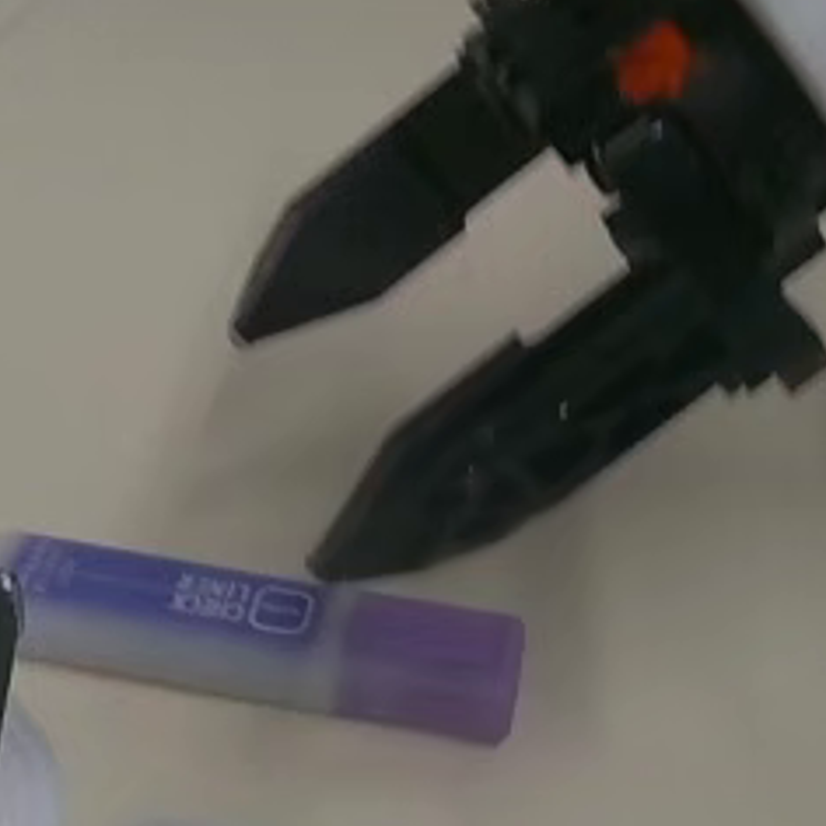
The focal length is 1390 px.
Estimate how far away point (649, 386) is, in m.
0.23
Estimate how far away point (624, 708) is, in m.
0.27
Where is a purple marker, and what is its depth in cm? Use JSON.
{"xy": [362, 656], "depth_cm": 25.7}
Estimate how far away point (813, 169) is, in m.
0.21
